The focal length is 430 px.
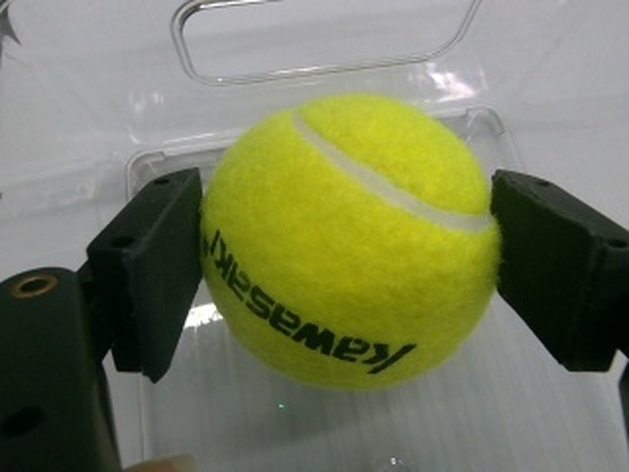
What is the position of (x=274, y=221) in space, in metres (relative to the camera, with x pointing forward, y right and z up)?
(0.085, -0.008, 0.003)

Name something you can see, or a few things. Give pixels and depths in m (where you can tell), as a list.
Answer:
- clear plastic tray [315,44]
- yellow tennis ball [348,240]: 0.081 m

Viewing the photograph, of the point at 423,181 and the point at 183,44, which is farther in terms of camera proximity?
the point at 183,44

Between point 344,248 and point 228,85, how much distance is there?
125mm

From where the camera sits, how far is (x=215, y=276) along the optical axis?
97mm

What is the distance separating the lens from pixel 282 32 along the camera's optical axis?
18.9 centimetres

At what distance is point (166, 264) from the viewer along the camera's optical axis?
0.09 m

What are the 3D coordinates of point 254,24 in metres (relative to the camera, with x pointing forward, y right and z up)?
(0.190, -0.027, 0.094)

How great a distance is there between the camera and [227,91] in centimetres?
17.8

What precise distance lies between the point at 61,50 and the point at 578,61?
228 mm

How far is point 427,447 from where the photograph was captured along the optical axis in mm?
134

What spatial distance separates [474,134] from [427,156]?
99 millimetres

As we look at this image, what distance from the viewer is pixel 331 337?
0.279 feet

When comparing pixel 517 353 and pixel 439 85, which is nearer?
pixel 517 353

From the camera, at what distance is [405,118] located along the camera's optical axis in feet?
0.31

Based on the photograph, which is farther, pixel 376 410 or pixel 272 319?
pixel 376 410

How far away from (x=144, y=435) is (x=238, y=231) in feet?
0.27

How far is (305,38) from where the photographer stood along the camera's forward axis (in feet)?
0.62
